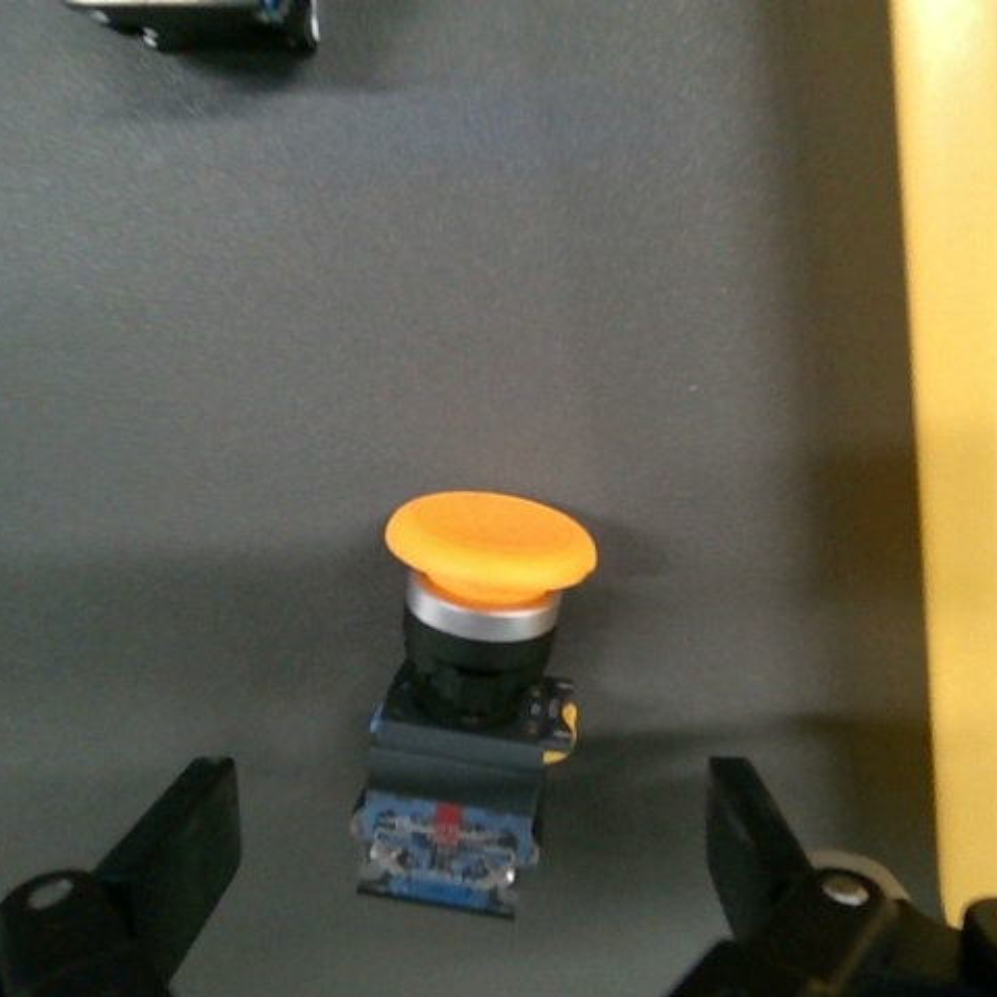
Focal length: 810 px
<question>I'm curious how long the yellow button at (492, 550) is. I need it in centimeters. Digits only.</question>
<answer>4.0</answer>
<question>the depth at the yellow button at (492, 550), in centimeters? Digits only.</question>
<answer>15.5</answer>
